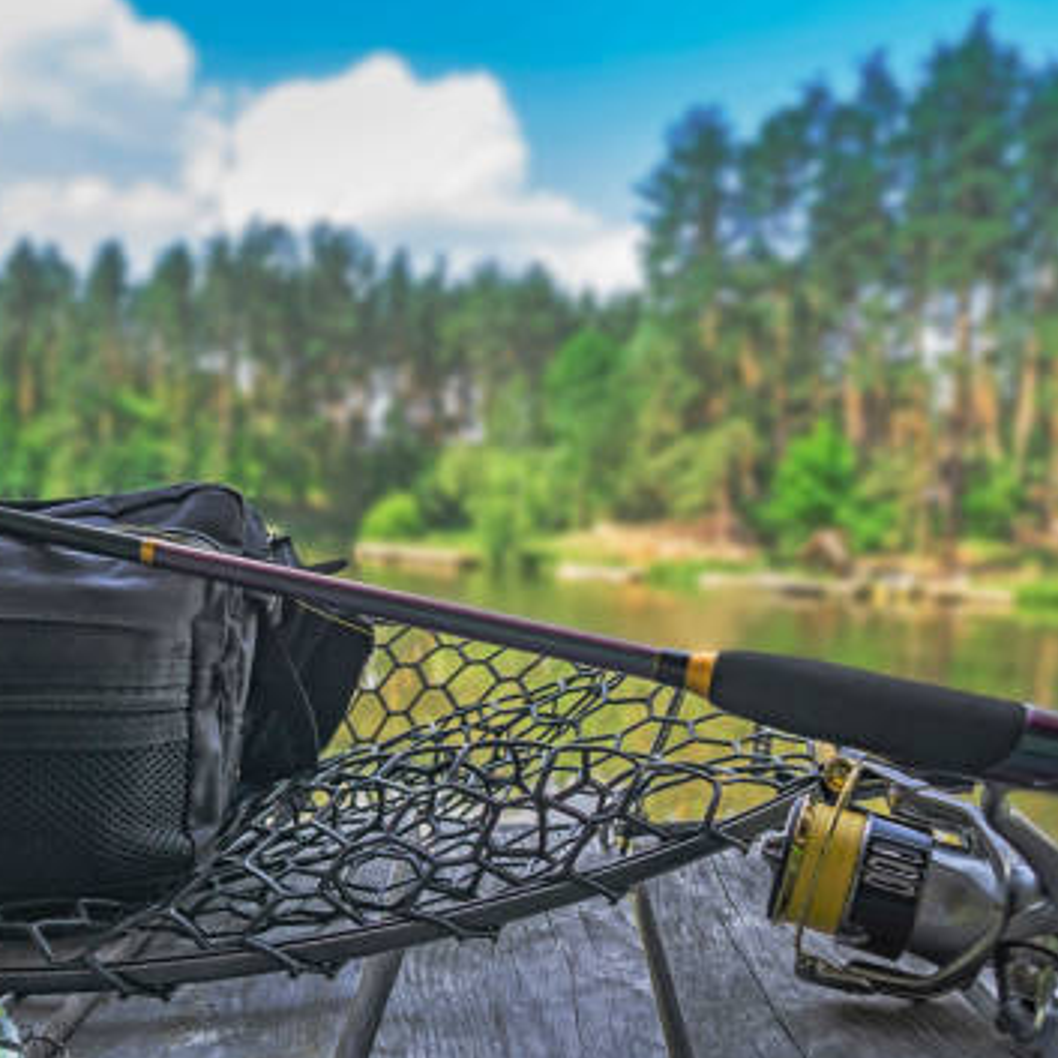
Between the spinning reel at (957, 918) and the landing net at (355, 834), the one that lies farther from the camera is the landing net.
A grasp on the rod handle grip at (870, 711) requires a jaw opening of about 1 in.
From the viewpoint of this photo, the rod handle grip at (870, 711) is 23 in away.
